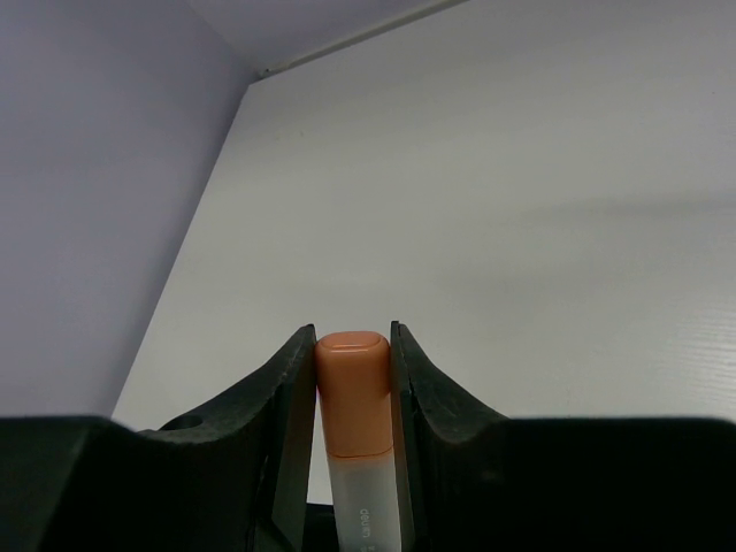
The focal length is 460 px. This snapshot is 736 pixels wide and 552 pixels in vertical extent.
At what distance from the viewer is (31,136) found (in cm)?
52.4

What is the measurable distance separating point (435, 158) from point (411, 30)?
0.685 feet

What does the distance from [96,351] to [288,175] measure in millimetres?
339

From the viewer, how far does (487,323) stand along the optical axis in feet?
1.078

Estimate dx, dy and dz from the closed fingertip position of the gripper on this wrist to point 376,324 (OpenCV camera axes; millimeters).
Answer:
(11, 20, 239)

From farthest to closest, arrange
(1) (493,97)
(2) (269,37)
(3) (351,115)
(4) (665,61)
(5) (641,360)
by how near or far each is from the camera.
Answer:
1. (2) (269,37)
2. (3) (351,115)
3. (1) (493,97)
4. (4) (665,61)
5. (5) (641,360)

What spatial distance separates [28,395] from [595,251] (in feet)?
2.031

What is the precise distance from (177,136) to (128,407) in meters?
0.383

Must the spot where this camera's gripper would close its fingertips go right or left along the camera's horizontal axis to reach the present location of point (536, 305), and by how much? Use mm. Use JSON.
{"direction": "right", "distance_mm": 120}

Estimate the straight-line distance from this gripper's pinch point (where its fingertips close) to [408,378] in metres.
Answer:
0.052

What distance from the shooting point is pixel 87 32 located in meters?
0.564

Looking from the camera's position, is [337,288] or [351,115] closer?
[337,288]

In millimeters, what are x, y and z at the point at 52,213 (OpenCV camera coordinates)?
(-384, -80, 543)

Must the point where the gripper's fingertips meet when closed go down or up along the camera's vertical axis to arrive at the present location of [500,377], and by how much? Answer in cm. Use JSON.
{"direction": "down", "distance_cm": 4.8}

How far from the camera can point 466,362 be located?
32.7 centimetres

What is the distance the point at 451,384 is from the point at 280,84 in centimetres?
67.3

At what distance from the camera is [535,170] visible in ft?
1.163

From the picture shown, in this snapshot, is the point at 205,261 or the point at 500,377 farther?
the point at 205,261

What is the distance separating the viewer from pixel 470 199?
1.249 ft

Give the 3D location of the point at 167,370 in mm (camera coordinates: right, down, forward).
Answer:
(-246, 111, 549)

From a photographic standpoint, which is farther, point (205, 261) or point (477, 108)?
point (205, 261)

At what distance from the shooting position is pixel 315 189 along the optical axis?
515mm

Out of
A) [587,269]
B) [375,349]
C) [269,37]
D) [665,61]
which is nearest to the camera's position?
[375,349]

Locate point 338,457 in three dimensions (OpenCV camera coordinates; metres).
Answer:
(-0.011, 0.060, 0.154)

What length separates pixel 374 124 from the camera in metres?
0.498

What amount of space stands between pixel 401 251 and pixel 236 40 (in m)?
0.527

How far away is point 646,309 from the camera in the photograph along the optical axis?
0.271 meters
